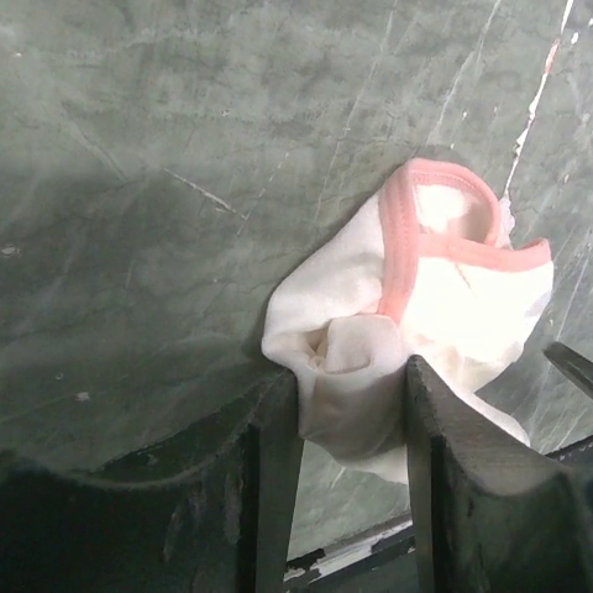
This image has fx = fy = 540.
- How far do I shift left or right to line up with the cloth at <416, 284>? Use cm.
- 1.8 cm to the right or so.
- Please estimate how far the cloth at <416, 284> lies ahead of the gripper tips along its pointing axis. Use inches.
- The cloth at <416, 284> is 0.8 in ahead.
